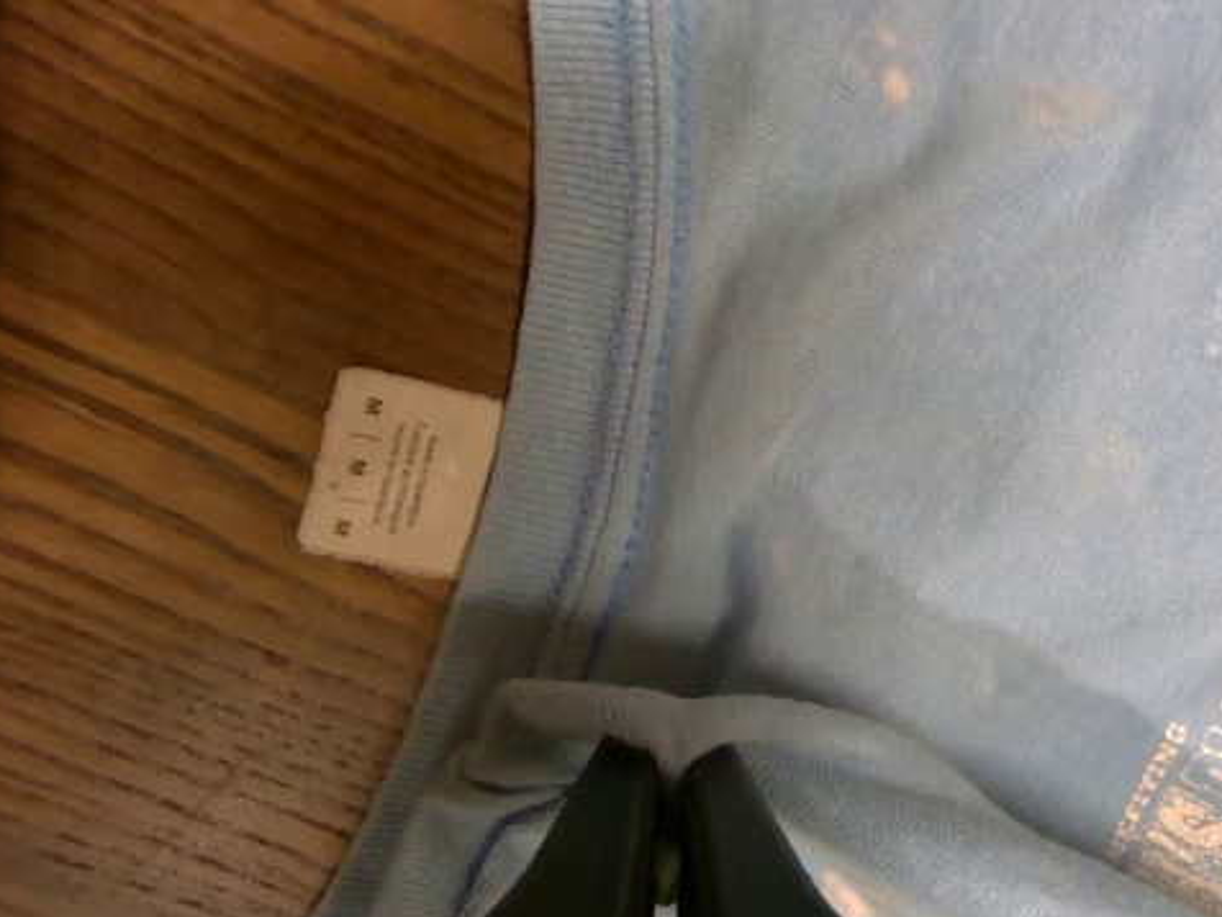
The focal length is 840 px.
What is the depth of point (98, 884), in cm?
11.8
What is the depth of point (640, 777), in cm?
7.8
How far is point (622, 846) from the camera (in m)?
0.065
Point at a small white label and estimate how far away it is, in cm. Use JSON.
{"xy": [409, 437], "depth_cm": 11.7}
